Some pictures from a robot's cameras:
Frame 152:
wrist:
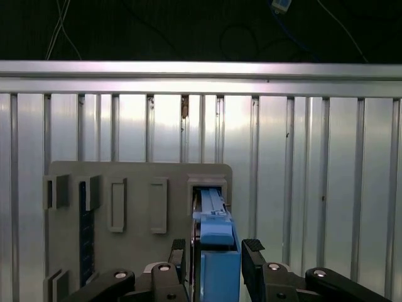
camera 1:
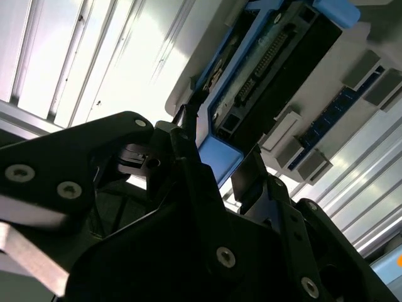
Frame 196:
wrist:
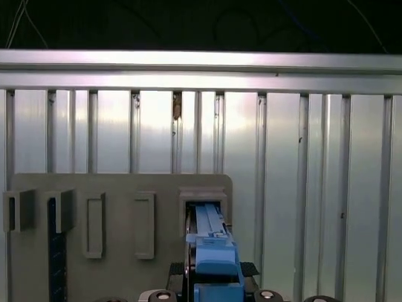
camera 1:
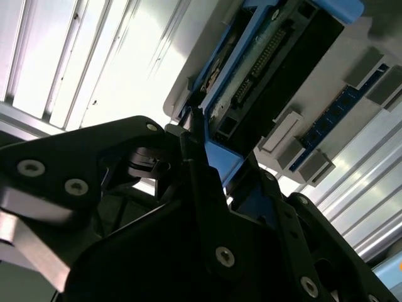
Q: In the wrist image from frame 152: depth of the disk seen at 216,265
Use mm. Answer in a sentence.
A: It's about 124mm away.
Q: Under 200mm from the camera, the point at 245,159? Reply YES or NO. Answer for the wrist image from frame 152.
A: NO.
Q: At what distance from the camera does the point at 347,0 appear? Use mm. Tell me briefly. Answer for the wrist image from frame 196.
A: 1095mm or so.
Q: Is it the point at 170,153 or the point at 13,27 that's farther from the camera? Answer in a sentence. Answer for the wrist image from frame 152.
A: The point at 13,27, it's more distant.
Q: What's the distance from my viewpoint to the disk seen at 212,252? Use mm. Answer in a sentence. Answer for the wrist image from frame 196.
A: Its depth is about 127mm.
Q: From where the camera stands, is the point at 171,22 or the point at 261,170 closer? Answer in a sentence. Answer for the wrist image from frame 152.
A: The point at 261,170 is closer.
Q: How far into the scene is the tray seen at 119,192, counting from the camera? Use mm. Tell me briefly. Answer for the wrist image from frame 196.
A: Looks like 264mm.
